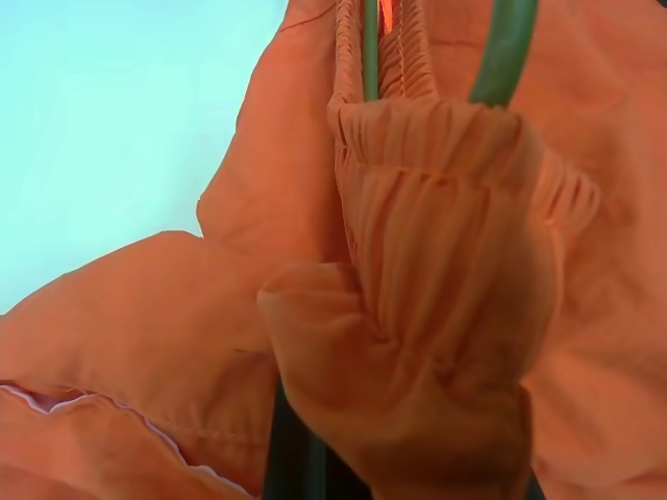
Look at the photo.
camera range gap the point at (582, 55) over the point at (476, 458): 72mm
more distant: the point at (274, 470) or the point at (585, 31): the point at (585, 31)
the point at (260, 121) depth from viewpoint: 144mm
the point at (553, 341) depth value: 115mm
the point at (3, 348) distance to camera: 126mm
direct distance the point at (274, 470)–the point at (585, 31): 170mm
